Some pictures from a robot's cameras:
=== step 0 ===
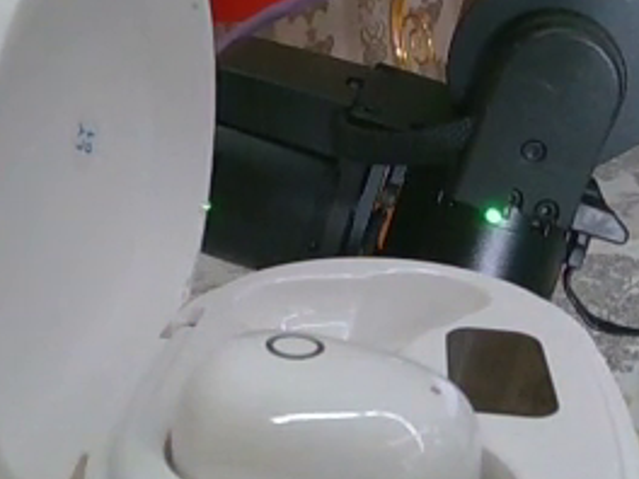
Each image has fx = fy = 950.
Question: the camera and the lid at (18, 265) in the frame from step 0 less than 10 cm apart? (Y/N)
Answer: Y

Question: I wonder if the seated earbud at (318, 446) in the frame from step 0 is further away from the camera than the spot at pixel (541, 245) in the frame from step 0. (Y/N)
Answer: N

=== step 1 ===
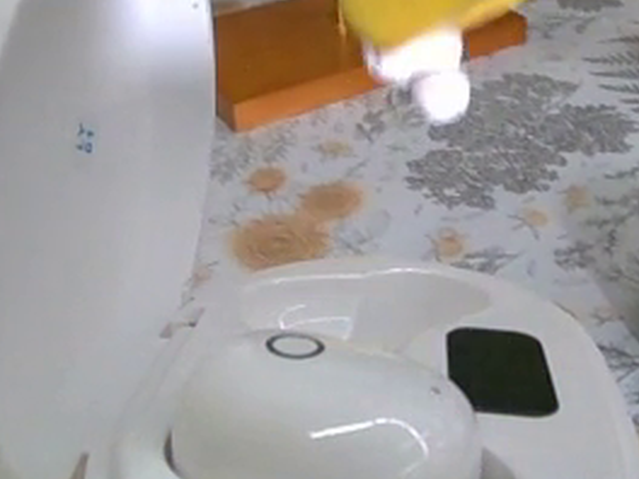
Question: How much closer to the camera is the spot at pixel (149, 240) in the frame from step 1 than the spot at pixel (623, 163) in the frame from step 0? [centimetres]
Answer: 64.5 cm

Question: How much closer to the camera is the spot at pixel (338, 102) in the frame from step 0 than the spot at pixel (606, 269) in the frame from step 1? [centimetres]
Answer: 14.1 cm

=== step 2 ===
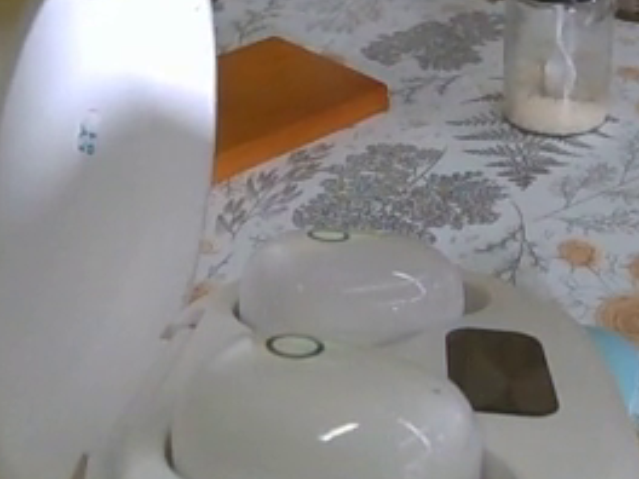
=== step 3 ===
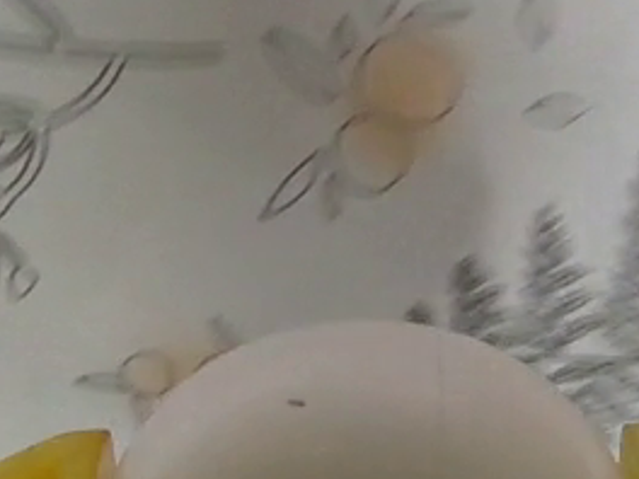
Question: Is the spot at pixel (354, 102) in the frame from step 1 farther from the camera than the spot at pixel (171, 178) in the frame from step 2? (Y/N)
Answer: Y

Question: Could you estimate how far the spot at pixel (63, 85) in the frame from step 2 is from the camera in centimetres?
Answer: 7.5 cm

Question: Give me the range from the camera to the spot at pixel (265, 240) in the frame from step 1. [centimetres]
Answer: 44.1 cm

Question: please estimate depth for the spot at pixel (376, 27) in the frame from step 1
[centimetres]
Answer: 18.2 cm

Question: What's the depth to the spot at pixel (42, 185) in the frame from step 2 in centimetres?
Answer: 7.2 cm

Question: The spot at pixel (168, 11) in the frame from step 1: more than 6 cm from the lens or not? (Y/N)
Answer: Y

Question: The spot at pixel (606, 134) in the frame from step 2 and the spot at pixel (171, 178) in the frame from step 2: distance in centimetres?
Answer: 50.0 cm

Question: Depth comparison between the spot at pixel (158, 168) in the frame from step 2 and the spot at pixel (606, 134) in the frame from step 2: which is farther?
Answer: The spot at pixel (606, 134) in the frame from step 2

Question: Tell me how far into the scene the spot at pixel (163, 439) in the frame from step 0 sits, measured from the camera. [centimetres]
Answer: 6.5 cm

